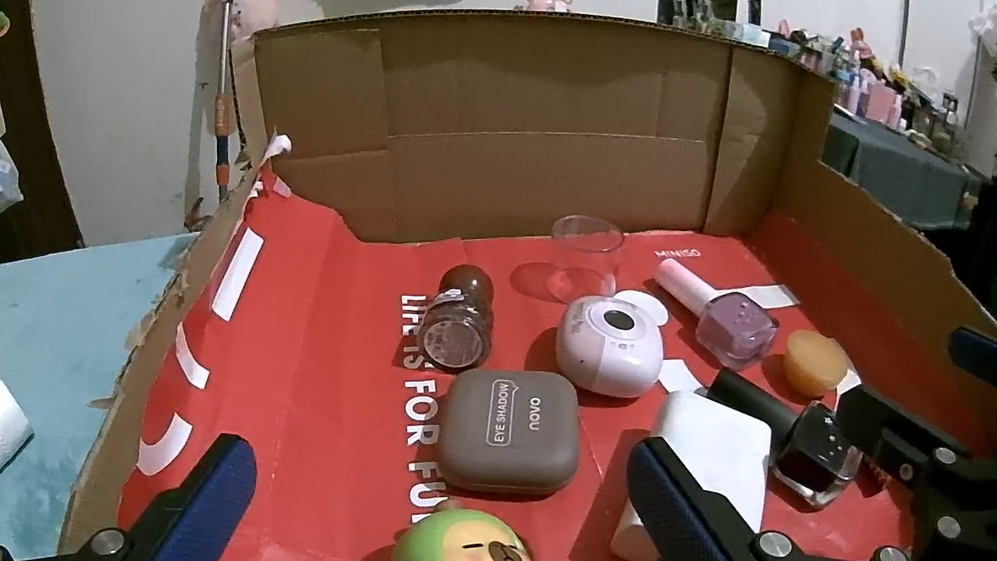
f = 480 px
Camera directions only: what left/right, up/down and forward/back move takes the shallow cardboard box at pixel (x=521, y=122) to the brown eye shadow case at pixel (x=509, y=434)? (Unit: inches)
left 1 inch, down 6 inches, back 4 inches
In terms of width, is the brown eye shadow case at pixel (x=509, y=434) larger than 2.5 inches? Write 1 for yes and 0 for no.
0
